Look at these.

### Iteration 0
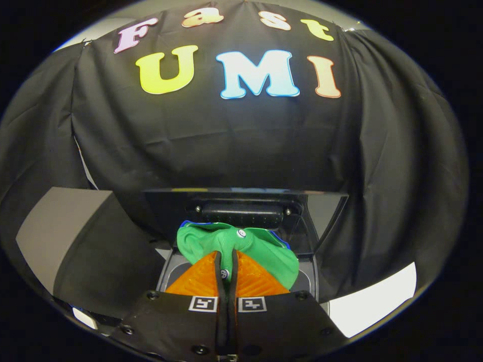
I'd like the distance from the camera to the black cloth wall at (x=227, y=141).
0.749 m.

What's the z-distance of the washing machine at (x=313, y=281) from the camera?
0.282 m.

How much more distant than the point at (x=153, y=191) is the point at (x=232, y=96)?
0.397 m.

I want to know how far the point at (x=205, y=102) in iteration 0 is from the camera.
0.662 m.

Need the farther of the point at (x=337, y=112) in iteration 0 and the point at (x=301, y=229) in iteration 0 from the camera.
The point at (x=337, y=112) in iteration 0.


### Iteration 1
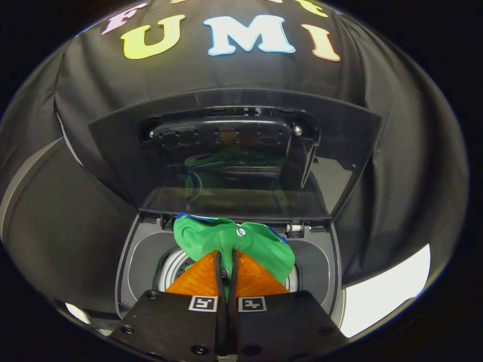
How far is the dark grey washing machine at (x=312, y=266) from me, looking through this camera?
0.236 m.

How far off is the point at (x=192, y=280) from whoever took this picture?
0.082 m.

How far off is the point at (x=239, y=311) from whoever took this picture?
0.051 m.

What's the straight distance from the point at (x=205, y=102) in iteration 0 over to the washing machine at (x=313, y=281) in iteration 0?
0.840 m.


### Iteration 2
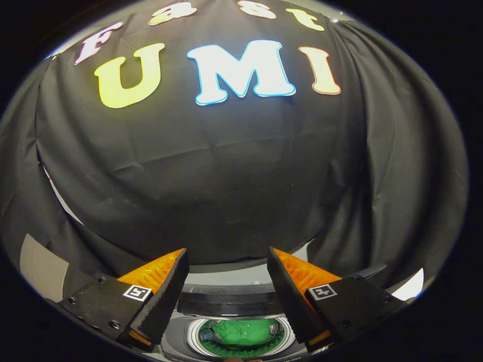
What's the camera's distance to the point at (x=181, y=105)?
0.504 m.

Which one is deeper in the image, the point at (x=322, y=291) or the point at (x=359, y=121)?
The point at (x=359, y=121).

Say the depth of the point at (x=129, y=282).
0.066 m.

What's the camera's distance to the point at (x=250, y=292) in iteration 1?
0.073 m.

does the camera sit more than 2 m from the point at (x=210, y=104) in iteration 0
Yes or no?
No.

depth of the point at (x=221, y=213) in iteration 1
0.248 m.

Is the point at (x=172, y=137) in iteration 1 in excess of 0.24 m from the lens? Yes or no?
No.

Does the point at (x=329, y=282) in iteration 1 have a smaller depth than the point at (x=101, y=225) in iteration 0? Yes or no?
Yes.

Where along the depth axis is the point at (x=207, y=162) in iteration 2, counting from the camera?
0.612 m.

